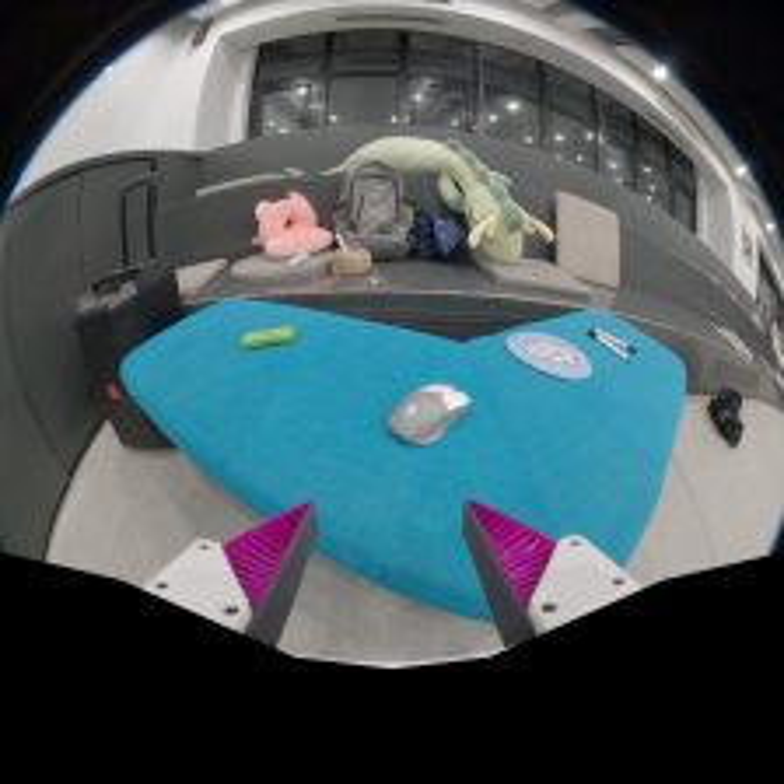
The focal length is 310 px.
Hey, how wide's the mouse @ (425, 414) in centimetres? Roughly 6.3 cm.
From where this photo was taken, how far away is the mouse @ (425, 414) in centimetres? Maybe 37.9 cm.
